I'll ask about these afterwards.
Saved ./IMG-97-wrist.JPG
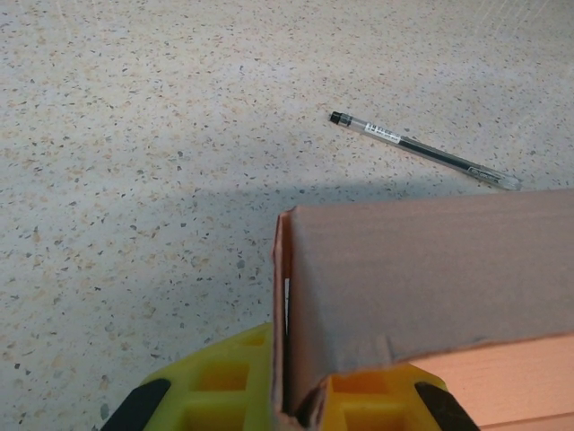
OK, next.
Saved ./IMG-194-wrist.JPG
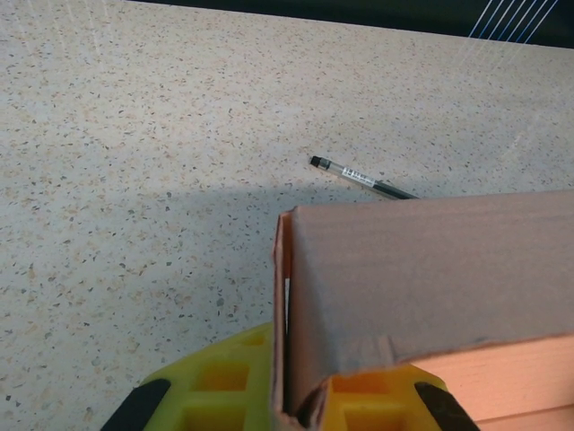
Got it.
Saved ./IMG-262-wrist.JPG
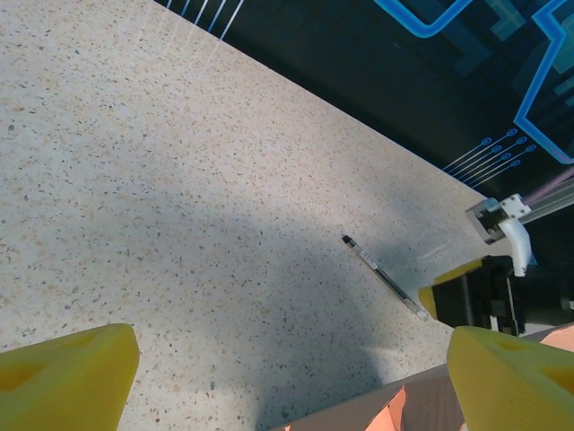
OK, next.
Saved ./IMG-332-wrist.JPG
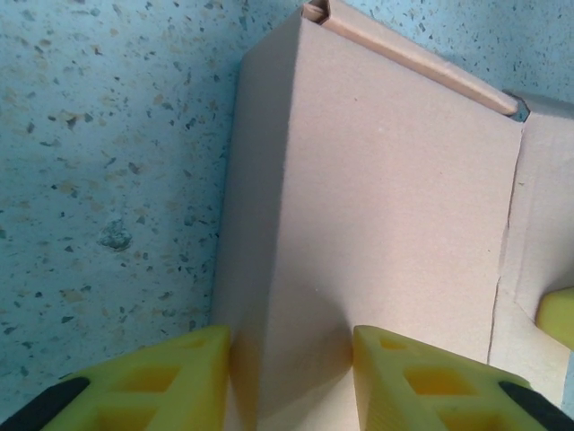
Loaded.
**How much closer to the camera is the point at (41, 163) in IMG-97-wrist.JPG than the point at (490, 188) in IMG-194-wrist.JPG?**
11.3 cm.

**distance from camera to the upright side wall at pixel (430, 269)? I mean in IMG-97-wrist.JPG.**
Approximately 5.7 cm.

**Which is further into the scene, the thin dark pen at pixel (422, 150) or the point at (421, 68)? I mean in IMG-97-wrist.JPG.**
The point at (421, 68).

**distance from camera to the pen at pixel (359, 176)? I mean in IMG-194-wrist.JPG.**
Approximately 27.3 cm.

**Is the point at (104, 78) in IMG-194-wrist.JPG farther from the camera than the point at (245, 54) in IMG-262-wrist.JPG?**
No.

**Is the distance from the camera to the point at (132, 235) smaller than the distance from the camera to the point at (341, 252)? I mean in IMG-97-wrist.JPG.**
No.

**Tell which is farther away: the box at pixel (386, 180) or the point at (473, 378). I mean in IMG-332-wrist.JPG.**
The box at pixel (386, 180).

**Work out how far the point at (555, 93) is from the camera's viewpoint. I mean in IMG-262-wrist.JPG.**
Approximately 57.0 cm.

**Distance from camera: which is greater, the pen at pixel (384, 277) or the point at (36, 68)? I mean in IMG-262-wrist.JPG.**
The pen at pixel (384, 277).

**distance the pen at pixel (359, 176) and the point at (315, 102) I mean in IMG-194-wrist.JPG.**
Approximately 10.1 cm.

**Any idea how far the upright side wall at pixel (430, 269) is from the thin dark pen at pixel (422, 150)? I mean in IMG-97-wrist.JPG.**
Approximately 21.5 cm.

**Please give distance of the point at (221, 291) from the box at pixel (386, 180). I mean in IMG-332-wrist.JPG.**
Approximately 5.7 cm.

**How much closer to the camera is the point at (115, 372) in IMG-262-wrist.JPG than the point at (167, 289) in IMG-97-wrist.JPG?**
8.7 cm.

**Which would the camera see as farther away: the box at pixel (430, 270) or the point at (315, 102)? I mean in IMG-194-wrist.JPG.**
The point at (315, 102).

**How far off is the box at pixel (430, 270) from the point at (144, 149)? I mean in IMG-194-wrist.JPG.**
Approximately 23.5 cm.

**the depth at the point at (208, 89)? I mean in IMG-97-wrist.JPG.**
Approximately 25.7 cm.

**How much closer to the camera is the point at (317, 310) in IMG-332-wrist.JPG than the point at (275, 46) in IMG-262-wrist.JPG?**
40.6 cm.

